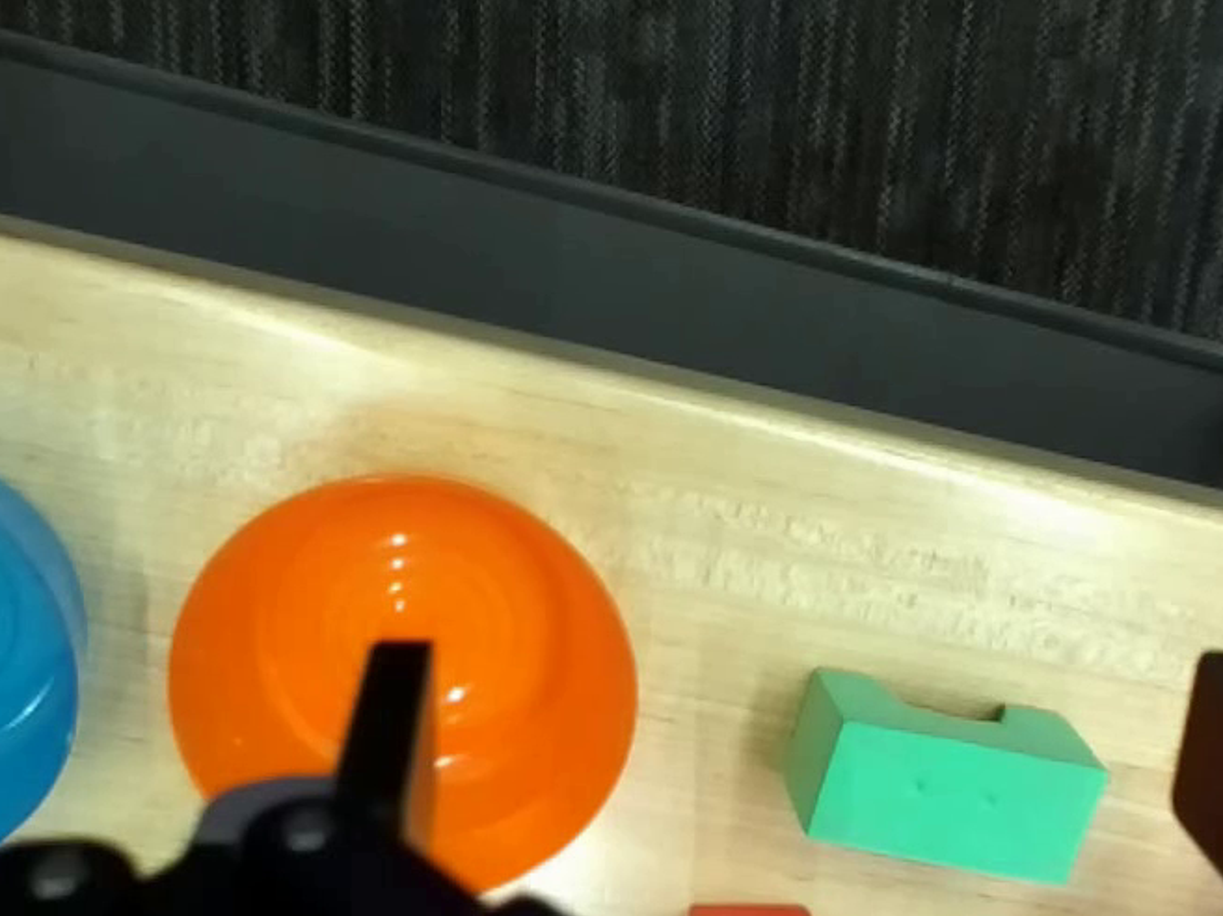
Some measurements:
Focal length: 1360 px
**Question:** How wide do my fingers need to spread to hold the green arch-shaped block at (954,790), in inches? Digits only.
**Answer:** 1.6

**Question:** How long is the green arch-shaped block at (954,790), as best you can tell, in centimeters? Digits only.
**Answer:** 8.3

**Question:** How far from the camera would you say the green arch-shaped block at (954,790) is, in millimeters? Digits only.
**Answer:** 366

